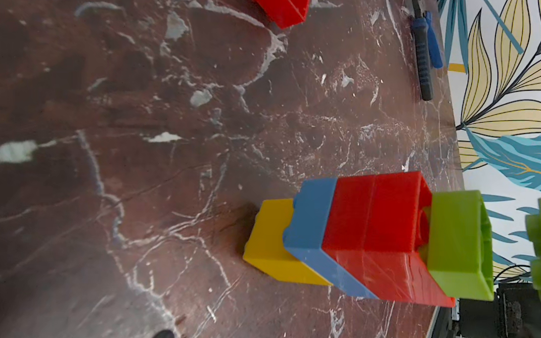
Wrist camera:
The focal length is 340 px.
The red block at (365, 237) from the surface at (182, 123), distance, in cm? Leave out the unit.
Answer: 9.7
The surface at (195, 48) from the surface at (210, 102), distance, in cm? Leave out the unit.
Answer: 2.5
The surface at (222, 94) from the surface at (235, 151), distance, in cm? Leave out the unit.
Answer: 2.9
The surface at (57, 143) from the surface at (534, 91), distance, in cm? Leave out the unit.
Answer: 74.6
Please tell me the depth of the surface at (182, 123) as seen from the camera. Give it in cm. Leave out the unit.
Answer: 16.9
